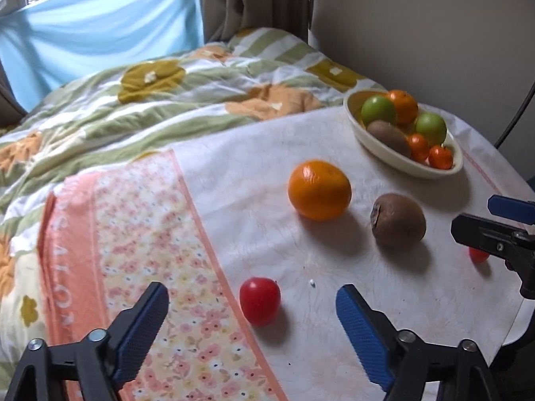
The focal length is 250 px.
Which side of the frame, left or right, would you cut away to lose the kiwi seen at 398,222 while keeping the small red round tomato seen at 259,294?
right
To slide the small red round tomato seen at 259,294 away from the kiwi seen at 398,222, which way should I push it, right or left, from the camera's view?
left
Scanning the photo from top to bottom, which of the small red round tomato seen at 259,294 or the kiwi seen at 398,222 would you reach first?
the kiwi
A card covers exactly one half of the image, right or left. Which half must it be if the part of the cloth seen at 112,116 is showing?
right
If this photo were turned upside down, which would then appear lower in it: the small red round tomato seen at 259,294 or the kiwi seen at 398,222?
the kiwi
